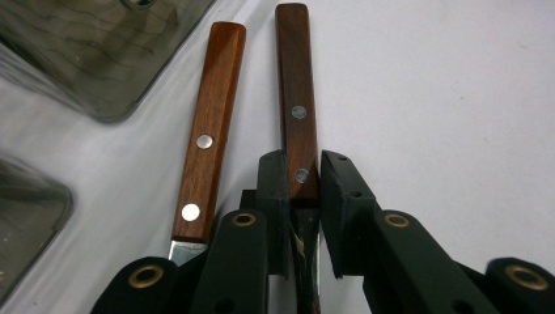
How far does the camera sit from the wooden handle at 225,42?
5 in.
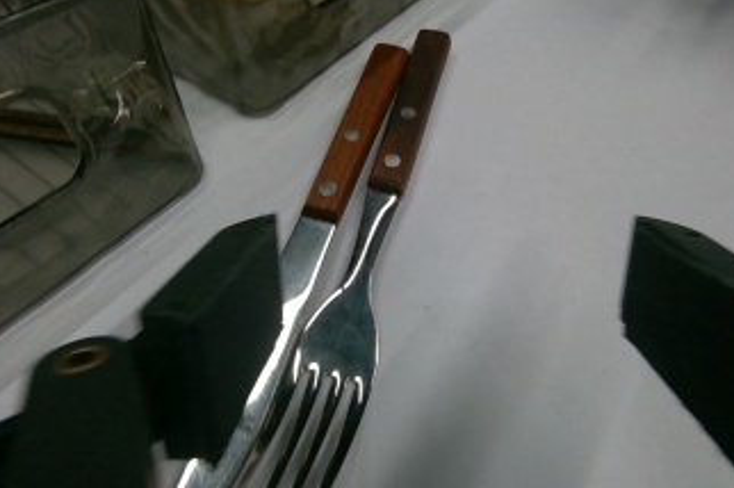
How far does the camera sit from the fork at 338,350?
6 in.
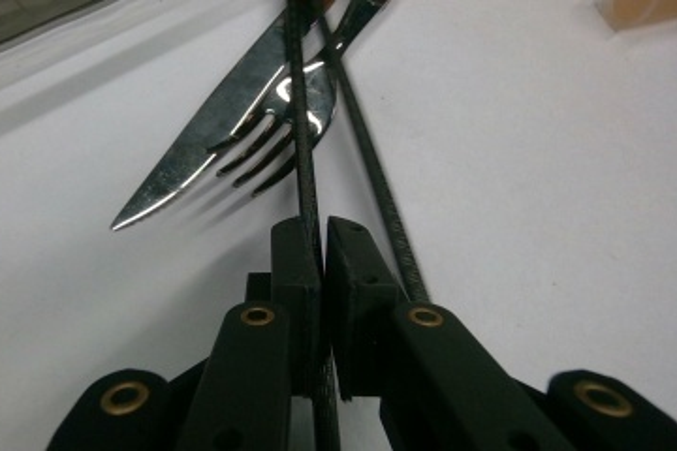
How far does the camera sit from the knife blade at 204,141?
5 in.
